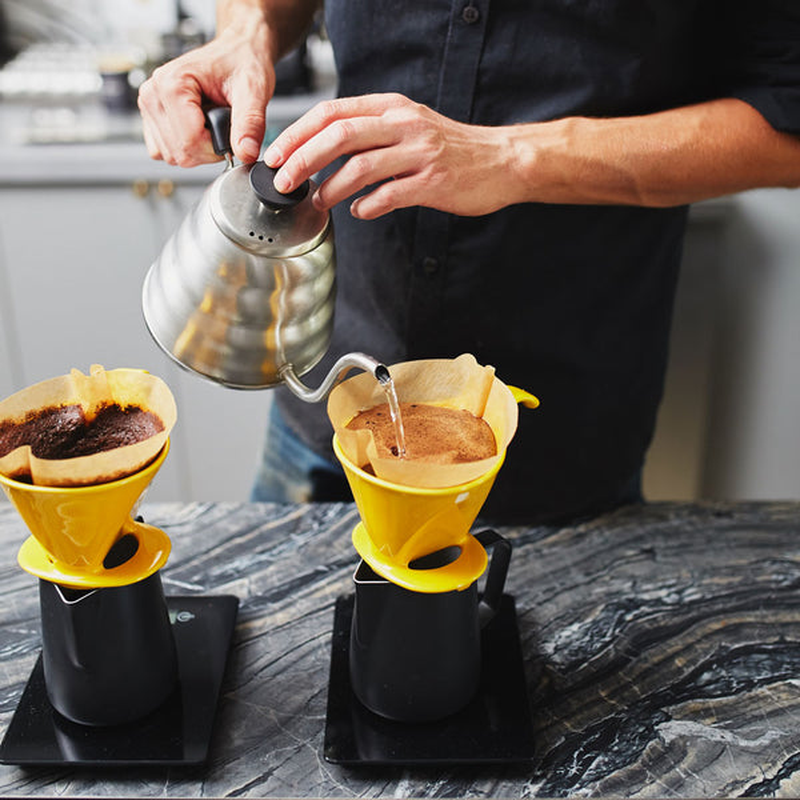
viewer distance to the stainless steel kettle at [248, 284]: 93.0cm
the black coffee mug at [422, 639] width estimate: 10.9cm
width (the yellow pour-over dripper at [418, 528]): 12.1cm
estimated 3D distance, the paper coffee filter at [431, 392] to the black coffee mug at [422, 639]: 17.2cm
